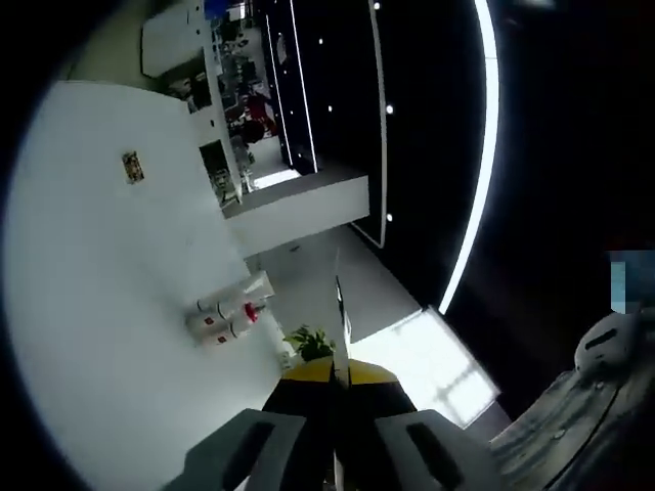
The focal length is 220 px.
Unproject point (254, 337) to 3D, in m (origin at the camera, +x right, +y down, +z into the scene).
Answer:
(-0.334, 0.313, 0.787)

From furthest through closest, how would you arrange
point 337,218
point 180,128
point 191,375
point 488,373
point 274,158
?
point 274,158 > point 337,218 > point 488,373 > point 180,128 > point 191,375

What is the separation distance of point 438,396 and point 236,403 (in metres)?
2.501

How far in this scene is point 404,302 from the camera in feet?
9.711

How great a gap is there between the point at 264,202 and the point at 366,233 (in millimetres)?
1952

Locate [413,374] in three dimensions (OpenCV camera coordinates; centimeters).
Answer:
(91.2, 137.7, 219.8)

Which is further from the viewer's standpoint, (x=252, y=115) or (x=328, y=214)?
(x=252, y=115)

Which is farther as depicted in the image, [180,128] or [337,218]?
[337,218]

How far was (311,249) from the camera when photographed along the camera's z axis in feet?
12.397

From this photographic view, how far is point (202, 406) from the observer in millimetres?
237

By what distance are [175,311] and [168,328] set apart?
0.164ft

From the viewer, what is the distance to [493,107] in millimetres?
927

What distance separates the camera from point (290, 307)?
115.10 inches

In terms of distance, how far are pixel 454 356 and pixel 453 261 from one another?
1.244 metres

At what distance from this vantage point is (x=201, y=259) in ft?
1.709

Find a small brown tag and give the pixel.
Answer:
(132, 167)

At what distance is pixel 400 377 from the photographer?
2.187m

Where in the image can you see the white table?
(92, 307)

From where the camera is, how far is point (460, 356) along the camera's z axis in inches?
90.27
